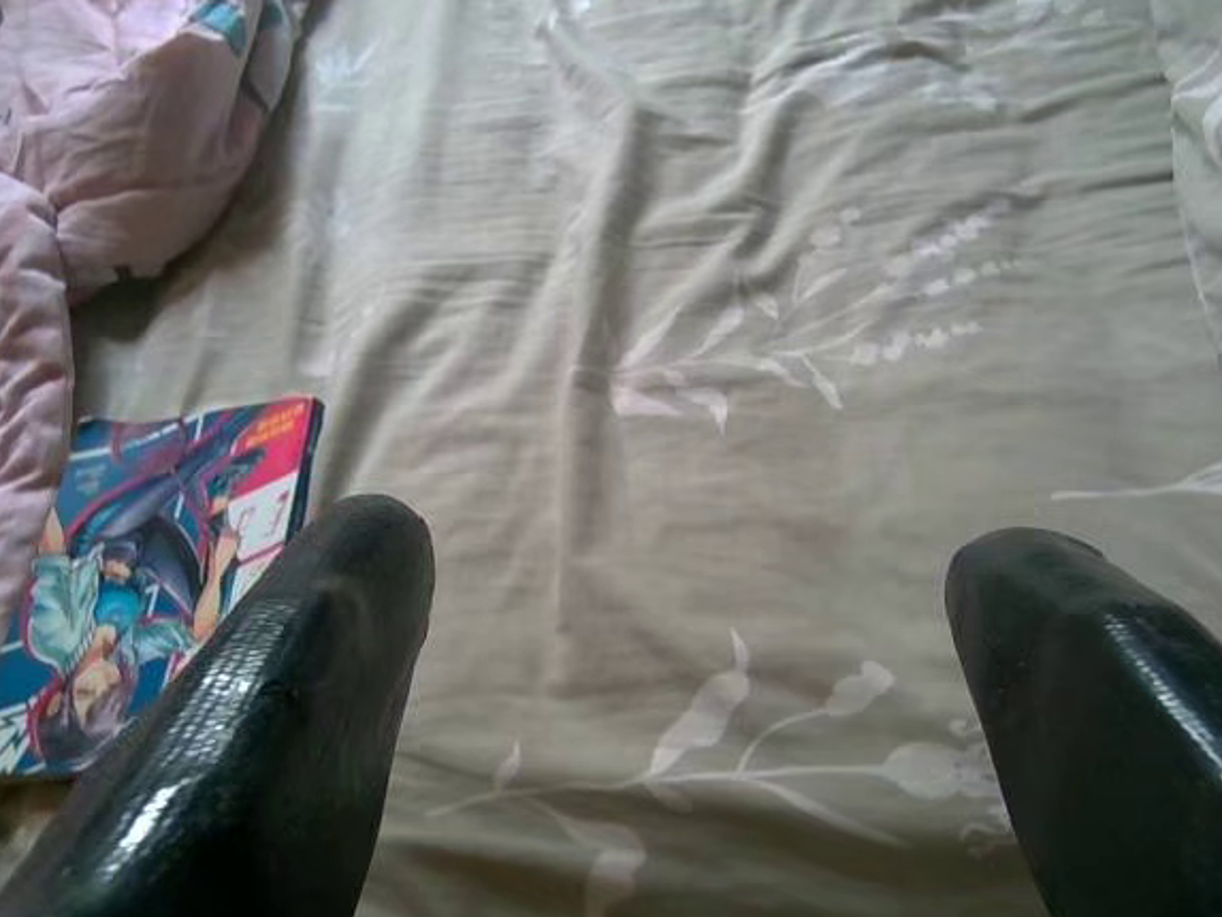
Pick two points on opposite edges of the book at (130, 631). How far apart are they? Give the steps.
Actual span ≈ 21.0 cm
Endpoints: (76, 773), (214, 411)
Span in pixels = √((214 − 76)² + (773 − 411)²) = 387 px
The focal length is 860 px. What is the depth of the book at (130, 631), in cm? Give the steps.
Distance from the camera = focal length × actual span ÷ span in pixels = 860 × 21.0 ÷ 387 = 46.7 cm
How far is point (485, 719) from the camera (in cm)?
38.3
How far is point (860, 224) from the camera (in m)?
0.484
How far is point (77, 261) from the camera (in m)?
0.555
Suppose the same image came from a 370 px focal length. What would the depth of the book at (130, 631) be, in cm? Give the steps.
Distance from the camera = focal length × actual span ÷ span in pixels = 370 × 21.0 ÷ 387 = 20.1 cm
